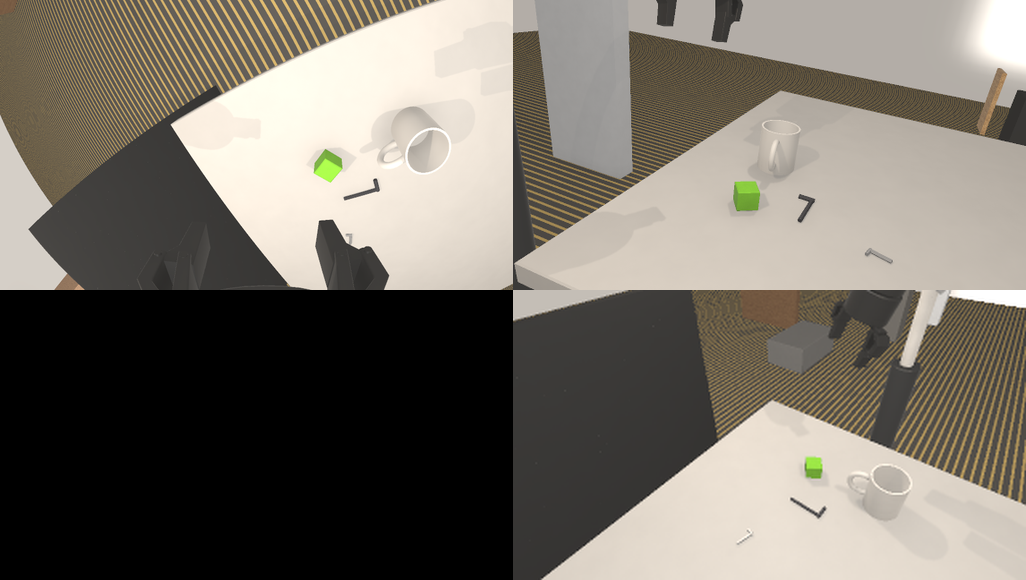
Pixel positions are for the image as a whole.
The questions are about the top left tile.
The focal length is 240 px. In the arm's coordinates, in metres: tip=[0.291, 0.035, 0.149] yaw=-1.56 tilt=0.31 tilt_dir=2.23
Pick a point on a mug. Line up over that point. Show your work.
Mug: at (422, 148)
Where the gripper would land: (299, 112)
Error right in the picture ≈ 0.196 m
Error up in the picture ≈ -0.028 m
Picture right, in the arm's axes = (cos(yaw), sin(yaw)) = (cos(-1.56), sin(-1.56)) = (0.011, -1.000)
Picture up, in the arm's axes = (-sin(yaw), cos(yaw)) = (1.000, 0.011)
Move = error right · picture right + error up · picture up = 0.196 · (0.011, -1.000) + (-0.028) · (1.000, 0.011) = (-0.026, -0.196) m
New position = tip + move = (0.291, 0.035) + (-0.026, -0.196) = (0.265, -0.161) m
Length of the move = √((-0.026)² + (-0.196)²) = 0.198 m
Lined up before moving (within 0.02 m)? 0.198 ≥ 0.02, so no
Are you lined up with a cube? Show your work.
Cube: at (328, 165)
Where the gripper would land: (299, 112)
Error right in the picture ≈ 0.050 m
Error up in the picture ≈ -0.068 m
Picture right, in the arm's axes = (cos(yaw), sin(yaw)) = (cos(-1.56), sin(-1.56)) = (0.011, -1.000)
Picture up, in the arm's axes = (-sin(yaw), cos(yaw)) = (1.000, 0.011)
Move = error right · picture right + error up · picture up = 0.050 · (0.011, -1.000) + (-0.068) · (1.000, 0.011) = (-0.067, -0.051) m
New position = tip + move = (0.291, 0.035) + (-0.067, -0.051) = (0.224, -0.016) m
Length of the move = √((-0.067)² + (-0.051)²) = 0.084 m
Lined up (within 0.02 m)? 0.084 ≥ 0.02, so no
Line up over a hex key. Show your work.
Hex key: at (364, 192)
Where the gripper would land: (299, 112)
Error right in the picture ≈ 0.126 m
Error up in the picture ≈ -0.131 m
Picture right, in the arm's axes = (cos(yaw), sin(yaw)) = (cos(-1.56), sin(-1.56)) = (0.011, -1.000)
Picture up, in the arm's axes = (-sin(yaw), cos(yaw)) = (1.000, 0.011)
Move = error right · picture right + error up · picture up = 0.126 · (0.011, -1.000) + (-0.131) · (1.000, 0.011) = (-0.130, -0.127) m
New position = tip + move = (0.291, 0.035) + (-0.130, -0.127) = (0.161, -0.092) m
Length of the move = √((-0.130)² + (-0.127)²) = 0.182 m
Lined up before moving (within 0.02 m)? 0.182 ≥ 0.02, so no
